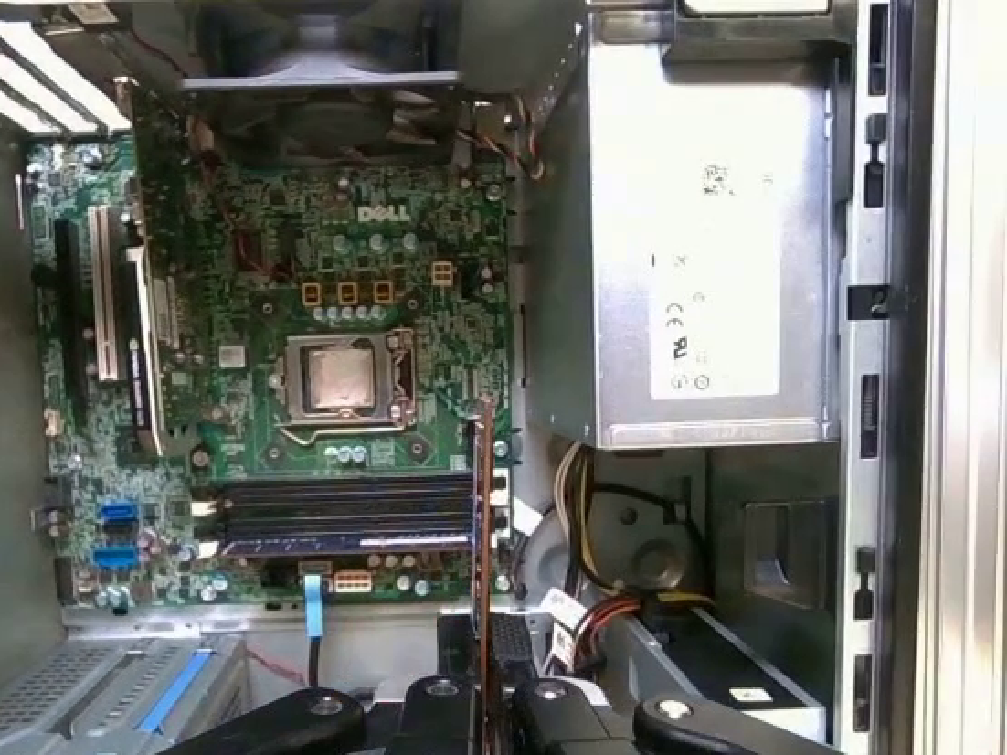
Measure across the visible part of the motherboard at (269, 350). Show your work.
Actual span ≈ 24.5 cm
Edge pixels: (42, 357), (511, 344)
Apparent span = √((511 - 42)² + (357 - 344)²) = 469 px
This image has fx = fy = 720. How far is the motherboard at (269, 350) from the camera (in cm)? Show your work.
Depth = focal length · actual span / apparent span = 720 · 24.5 / 469 = 37.6 cm
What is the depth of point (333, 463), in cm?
38.1
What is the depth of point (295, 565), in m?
0.383
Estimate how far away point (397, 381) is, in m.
0.373
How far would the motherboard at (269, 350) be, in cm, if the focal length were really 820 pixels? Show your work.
Depth = focal length · actual span / apparent span = 820 · 24.5 / 469 = 42.8 cm
